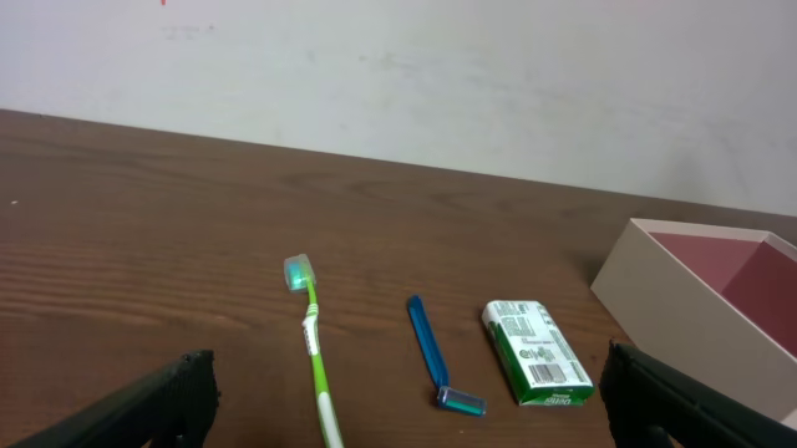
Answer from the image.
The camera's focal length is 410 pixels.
Taking its longest dimension, the small green box located at column 536, row 355 measures about 8.7 centimetres.
As the crow flies, the green toothbrush located at column 315, row 355 to the blue razor located at column 429, row 355 is 8.5 centimetres.
